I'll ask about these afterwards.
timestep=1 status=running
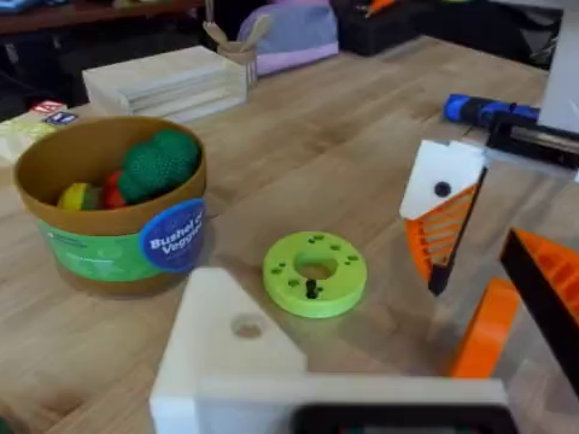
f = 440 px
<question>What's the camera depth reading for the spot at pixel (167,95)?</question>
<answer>60.0cm</answer>
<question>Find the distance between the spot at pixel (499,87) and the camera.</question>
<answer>75.8cm</answer>
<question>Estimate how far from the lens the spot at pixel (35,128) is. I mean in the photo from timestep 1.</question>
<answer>52.8cm</answer>
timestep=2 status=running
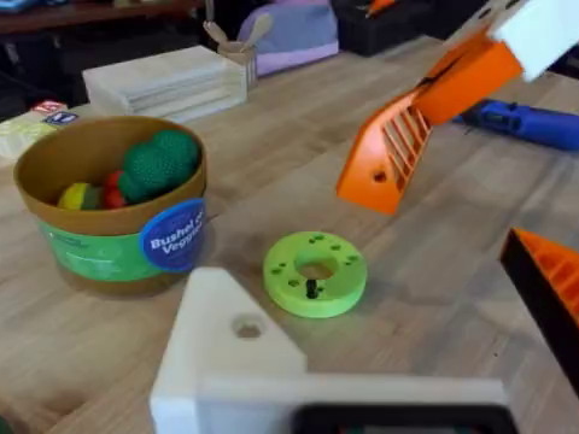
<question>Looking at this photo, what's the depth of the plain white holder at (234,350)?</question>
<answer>13.5cm</answer>
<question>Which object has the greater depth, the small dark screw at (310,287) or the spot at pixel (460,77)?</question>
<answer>The small dark screw at (310,287)</answer>
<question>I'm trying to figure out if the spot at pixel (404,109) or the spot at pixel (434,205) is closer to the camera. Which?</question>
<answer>The spot at pixel (404,109)</answer>
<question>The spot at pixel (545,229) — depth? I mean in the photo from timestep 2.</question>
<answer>45.9cm</answer>
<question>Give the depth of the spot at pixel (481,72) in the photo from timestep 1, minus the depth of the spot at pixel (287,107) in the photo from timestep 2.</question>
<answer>14.4cm</answer>
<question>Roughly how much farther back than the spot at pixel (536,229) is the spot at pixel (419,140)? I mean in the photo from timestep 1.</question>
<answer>14.2cm</answer>
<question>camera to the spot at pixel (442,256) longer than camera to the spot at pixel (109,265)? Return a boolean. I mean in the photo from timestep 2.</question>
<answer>True</answer>
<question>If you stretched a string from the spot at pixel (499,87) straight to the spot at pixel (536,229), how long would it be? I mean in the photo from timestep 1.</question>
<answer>39.8cm</answer>
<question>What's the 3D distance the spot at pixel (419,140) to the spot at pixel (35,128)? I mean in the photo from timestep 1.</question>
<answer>48.3cm</answer>
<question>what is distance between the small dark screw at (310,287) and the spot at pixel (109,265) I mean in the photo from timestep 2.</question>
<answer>15.6cm</answer>
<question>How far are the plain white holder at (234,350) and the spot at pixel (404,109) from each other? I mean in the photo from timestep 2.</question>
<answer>18.8cm</answer>
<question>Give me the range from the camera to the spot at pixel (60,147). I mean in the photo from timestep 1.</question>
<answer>38.2cm</answer>
